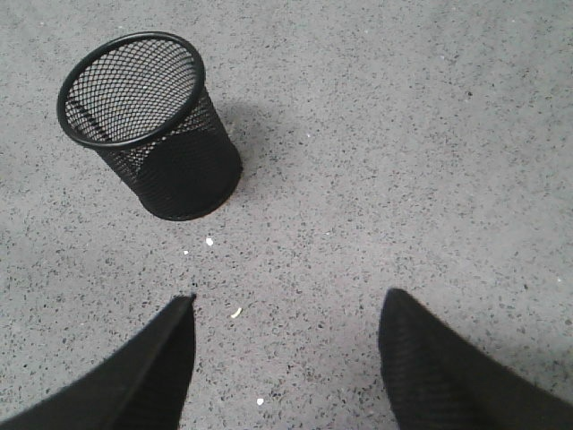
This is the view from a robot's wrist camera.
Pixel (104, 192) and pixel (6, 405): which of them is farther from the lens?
pixel (104, 192)
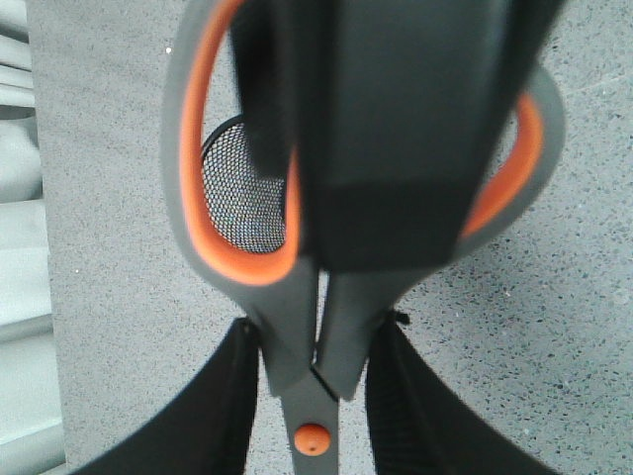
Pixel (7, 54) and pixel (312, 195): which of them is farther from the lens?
pixel (7, 54)
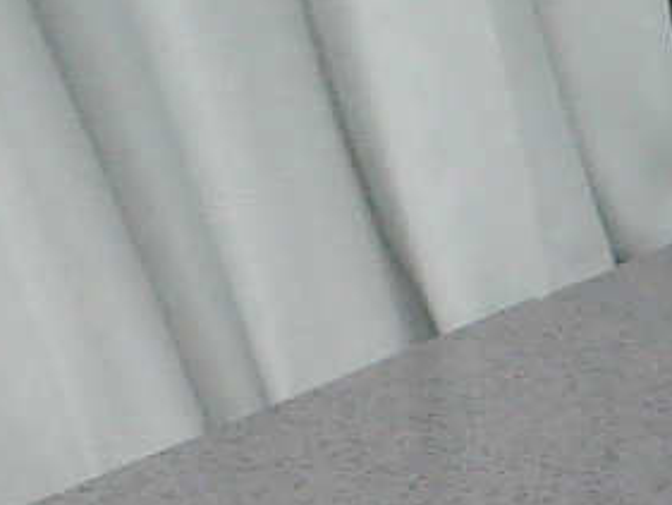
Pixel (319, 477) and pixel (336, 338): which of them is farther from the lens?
pixel (336, 338)
